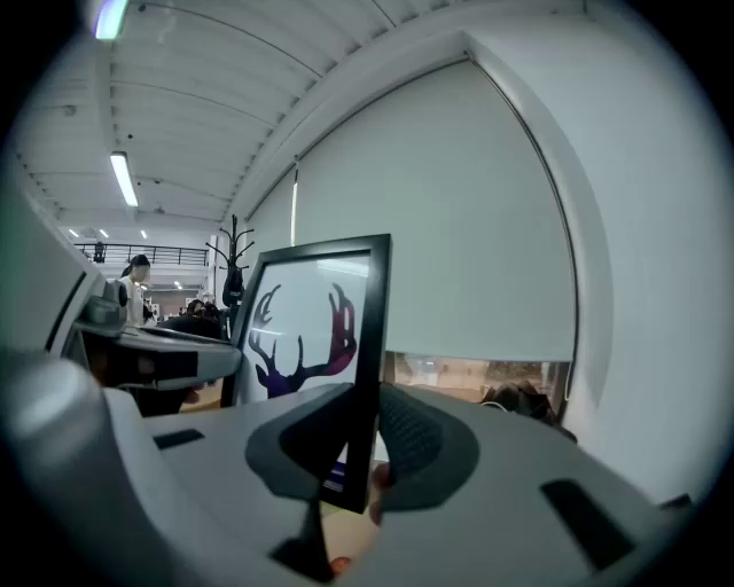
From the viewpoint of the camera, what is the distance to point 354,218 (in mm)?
1011

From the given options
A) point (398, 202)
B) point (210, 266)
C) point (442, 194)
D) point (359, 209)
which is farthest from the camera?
point (210, 266)

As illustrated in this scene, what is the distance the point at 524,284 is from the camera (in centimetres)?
52.7

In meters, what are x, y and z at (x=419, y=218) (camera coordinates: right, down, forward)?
(0.235, -0.359, 0.779)

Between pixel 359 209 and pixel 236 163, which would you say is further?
pixel 236 163

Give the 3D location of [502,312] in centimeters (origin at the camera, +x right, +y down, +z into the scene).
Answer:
(51.1, 7.5, 57.1)

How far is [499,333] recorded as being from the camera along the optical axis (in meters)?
0.57

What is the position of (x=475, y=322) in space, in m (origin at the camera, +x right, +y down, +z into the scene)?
(0.423, 0.120, 0.631)

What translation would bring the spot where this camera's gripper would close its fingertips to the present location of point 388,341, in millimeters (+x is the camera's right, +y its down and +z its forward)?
(99, 192, 754)

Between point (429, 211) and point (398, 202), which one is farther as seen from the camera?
point (398, 202)

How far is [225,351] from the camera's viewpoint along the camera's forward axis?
0.13 m

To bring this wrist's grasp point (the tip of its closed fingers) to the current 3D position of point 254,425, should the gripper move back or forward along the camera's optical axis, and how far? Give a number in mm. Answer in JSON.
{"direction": "back", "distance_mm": 59}

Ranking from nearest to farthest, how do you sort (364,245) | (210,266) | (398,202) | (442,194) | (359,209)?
(364,245) < (442,194) < (398,202) < (359,209) < (210,266)

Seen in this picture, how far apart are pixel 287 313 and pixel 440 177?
0.91 meters

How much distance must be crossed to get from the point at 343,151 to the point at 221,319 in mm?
1413

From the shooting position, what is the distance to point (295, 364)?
126mm

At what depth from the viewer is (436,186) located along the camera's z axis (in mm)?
725

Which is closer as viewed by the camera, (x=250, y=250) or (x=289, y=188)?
(x=289, y=188)

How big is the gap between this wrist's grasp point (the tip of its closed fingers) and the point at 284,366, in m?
0.07

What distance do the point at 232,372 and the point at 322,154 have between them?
173.9 cm

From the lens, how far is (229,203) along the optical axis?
215.2 centimetres

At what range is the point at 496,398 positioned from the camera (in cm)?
47.7

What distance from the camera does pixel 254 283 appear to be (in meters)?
0.16

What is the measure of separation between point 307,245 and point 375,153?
116.0 centimetres

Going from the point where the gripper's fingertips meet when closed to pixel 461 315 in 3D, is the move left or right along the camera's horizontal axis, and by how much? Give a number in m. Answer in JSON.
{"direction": "right", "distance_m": 0.384}

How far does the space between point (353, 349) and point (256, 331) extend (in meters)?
0.10

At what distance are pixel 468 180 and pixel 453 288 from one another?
497mm
